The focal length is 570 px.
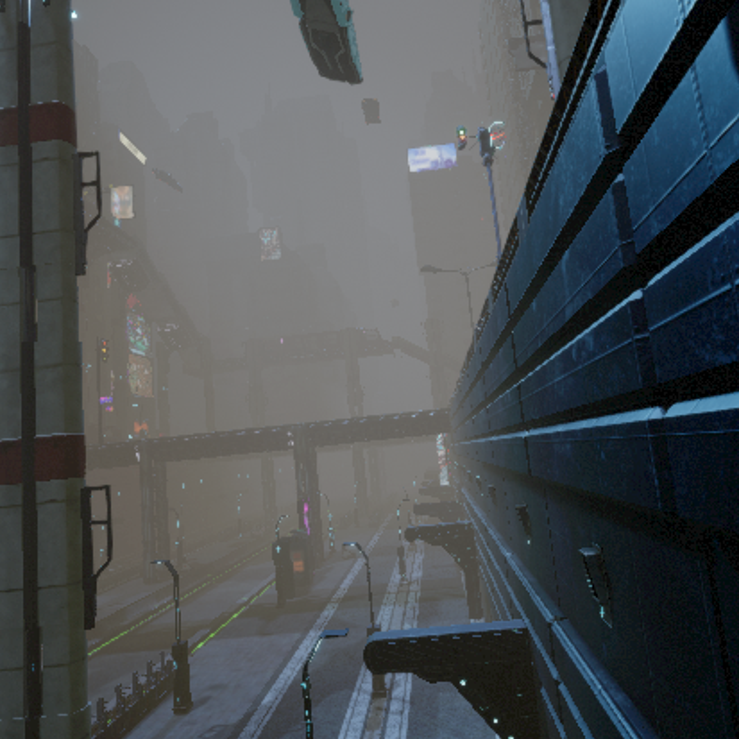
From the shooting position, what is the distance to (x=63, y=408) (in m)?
14.8

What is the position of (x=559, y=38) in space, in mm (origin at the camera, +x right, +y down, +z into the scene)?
(5019, -8677, 14845)

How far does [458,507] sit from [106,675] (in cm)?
2391

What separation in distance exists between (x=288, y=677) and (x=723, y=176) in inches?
1032

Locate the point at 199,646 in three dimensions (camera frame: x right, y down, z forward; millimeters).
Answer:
(-9580, 15839, 33098)

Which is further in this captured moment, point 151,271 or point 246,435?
point 151,271

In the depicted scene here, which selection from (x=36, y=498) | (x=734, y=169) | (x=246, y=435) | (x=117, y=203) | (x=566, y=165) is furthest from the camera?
(x=117, y=203)

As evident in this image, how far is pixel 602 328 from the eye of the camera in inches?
199

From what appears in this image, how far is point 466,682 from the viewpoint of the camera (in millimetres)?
12391

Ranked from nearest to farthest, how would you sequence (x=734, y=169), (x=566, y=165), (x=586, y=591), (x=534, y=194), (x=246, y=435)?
1. (x=734, y=169)
2. (x=566, y=165)
3. (x=586, y=591)
4. (x=534, y=194)
5. (x=246, y=435)

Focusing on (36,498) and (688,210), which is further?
(36,498)

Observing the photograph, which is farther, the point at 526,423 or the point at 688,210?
the point at 526,423

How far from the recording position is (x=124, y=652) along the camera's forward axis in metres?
34.4

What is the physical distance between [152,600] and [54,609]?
34254 mm

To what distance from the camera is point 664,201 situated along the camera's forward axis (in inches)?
140

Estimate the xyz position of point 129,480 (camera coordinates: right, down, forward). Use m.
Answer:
(-29.23, 13.70, 72.03)

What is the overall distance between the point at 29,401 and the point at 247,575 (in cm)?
4365

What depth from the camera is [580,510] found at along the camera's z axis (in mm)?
7397

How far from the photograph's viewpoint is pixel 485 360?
1524 cm

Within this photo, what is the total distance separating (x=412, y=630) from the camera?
12.9 meters

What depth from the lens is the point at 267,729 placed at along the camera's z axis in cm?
1983

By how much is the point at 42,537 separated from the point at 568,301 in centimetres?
1399

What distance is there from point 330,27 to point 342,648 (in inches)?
1008
